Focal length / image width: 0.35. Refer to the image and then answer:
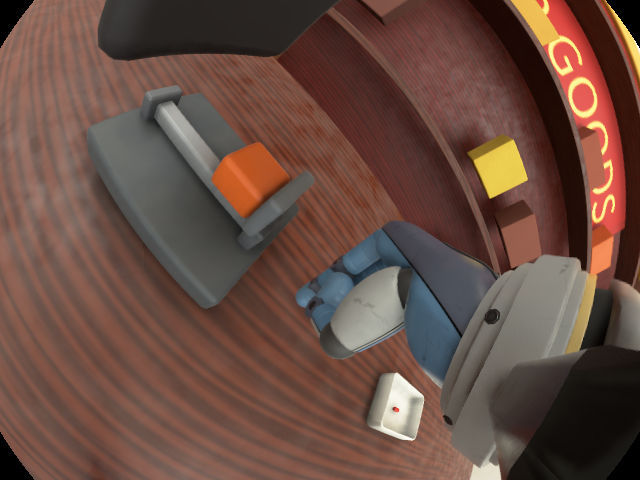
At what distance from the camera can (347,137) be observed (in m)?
1.197

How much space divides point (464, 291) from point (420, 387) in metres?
0.402

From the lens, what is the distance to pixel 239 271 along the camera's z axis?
0.456 ft

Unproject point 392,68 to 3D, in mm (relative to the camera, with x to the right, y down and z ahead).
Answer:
(259, -612, 610)

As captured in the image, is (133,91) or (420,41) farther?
(420,41)

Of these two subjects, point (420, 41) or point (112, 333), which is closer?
point (112, 333)

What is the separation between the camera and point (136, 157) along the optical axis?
0.106m

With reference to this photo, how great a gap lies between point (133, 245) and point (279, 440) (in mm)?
200

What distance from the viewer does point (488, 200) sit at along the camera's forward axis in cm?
105.2

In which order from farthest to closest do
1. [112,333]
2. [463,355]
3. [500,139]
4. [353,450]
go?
[500,139]
[353,450]
[112,333]
[463,355]

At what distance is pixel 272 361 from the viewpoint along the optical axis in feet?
0.568

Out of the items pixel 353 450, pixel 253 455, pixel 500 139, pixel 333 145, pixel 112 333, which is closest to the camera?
pixel 112 333

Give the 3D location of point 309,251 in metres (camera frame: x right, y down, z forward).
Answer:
(-0.012, 0.013, 0.258)

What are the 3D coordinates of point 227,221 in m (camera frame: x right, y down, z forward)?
(-0.064, -0.013, 0.145)

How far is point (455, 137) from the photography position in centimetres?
95.2

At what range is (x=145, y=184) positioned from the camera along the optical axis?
0.354ft

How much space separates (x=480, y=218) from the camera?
79.5cm

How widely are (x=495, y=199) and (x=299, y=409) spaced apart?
4.641 ft

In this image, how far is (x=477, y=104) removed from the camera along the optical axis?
0.795 meters

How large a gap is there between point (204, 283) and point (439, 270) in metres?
0.120

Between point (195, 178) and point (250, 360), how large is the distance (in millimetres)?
147

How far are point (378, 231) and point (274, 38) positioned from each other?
0.139 metres

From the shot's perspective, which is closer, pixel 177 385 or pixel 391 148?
pixel 177 385
